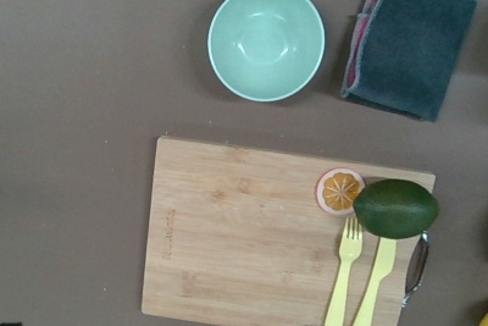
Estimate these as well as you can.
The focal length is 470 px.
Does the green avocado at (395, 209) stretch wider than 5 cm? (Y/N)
Y.
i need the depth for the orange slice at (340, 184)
The orange slice at (340, 184) sits about 55.5 cm away.
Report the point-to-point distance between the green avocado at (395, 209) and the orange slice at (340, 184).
Straight line: 7.3 cm.
